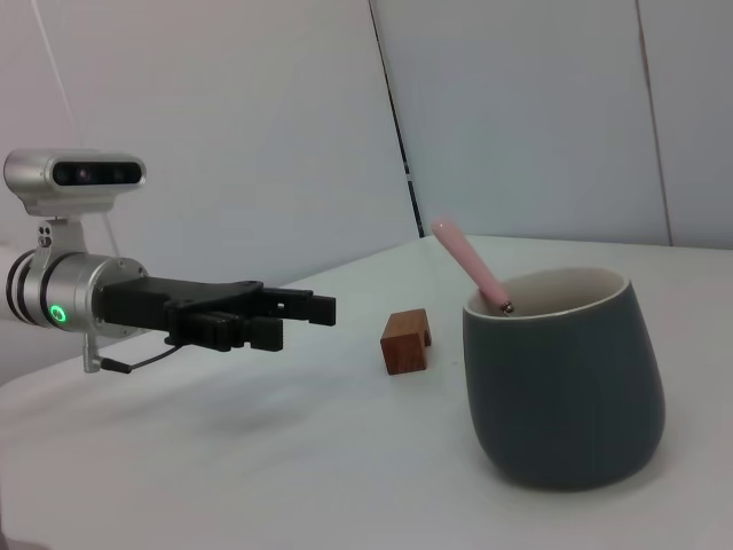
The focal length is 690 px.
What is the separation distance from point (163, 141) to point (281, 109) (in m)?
0.157

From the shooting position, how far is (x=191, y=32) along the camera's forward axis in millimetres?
861

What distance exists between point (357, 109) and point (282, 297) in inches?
21.30

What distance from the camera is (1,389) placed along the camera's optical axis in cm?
74.7

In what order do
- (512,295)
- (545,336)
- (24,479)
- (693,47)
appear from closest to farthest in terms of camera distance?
1. (545,336)
2. (512,295)
3. (24,479)
4. (693,47)

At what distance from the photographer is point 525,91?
0.780 meters

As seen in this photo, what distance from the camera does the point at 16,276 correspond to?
484 mm

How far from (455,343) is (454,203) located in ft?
1.388

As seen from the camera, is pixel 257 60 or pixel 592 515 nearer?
pixel 592 515

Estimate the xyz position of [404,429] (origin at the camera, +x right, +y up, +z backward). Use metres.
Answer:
(0.019, -0.094, -0.429)

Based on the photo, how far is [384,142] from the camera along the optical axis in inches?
38.50

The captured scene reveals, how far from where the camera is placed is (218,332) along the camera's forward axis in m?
0.416

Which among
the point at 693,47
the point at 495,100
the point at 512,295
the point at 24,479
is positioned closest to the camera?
the point at 512,295

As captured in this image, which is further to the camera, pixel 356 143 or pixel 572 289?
pixel 356 143

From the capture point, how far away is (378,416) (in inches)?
17.99

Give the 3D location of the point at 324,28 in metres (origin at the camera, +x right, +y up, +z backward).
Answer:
(-0.066, 0.329, -0.924)

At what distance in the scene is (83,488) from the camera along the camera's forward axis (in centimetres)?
45.5

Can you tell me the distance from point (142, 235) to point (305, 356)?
360 millimetres

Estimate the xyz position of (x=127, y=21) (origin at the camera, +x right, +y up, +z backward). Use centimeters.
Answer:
(-29.3, 30.3, -83.2)

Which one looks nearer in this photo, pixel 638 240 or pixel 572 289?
pixel 572 289

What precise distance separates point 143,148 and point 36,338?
26.0 cm

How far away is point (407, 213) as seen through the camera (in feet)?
3.300

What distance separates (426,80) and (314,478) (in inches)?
25.10
